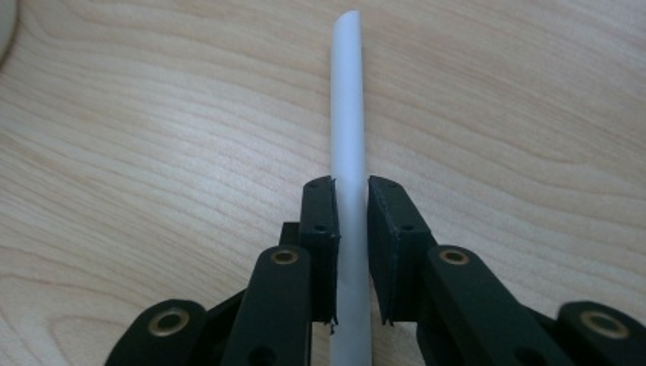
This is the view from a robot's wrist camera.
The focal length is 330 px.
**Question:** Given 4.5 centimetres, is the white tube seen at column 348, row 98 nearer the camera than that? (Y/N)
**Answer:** N

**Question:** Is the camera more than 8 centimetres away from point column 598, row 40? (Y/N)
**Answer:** Y

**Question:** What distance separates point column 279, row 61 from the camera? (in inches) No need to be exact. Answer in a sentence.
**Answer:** The range from the camera to point column 279, row 61 is 6 inches.

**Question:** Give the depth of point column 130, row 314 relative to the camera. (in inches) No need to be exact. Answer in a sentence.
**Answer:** From the viewpoint of this photo, point column 130, row 314 is 4 inches away.

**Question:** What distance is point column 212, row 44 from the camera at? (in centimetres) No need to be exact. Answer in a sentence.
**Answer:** Point column 212, row 44 sits 15 centimetres from the camera.

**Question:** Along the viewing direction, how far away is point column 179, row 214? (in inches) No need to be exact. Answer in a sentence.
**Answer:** Point column 179, row 214 sits 5 inches from the camera.

